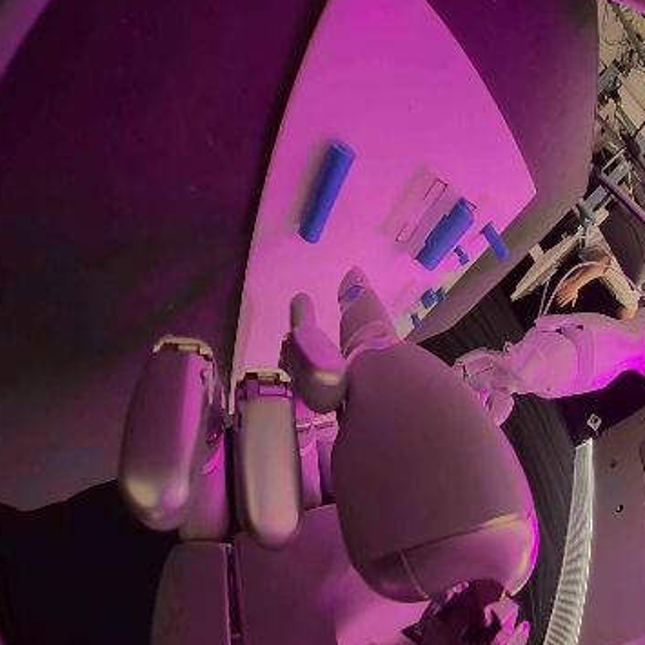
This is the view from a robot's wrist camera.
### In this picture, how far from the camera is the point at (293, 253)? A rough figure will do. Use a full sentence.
From the viewpoint of this photo, the point at (293, 253) is 7 inches away.

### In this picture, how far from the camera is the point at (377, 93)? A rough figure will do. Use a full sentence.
From the viewpoint of this photo, the point at (377, 93) is 4 inches away.

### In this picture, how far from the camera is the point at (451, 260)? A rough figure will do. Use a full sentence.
From the viewpoint of this photo, the point at (451, 260) is 12 inches away.

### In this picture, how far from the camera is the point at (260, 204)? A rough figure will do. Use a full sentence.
From the viewpoint of this photo, the point at (260, 204) is 5 inches away.

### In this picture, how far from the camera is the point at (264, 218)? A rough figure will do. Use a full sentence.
From the viewpoint of this photo, the point at (264, 218) is 5 inches away.

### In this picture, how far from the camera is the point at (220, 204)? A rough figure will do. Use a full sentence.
From the viewpoint of this photo, the point at (220, 204) is 5 inches away.

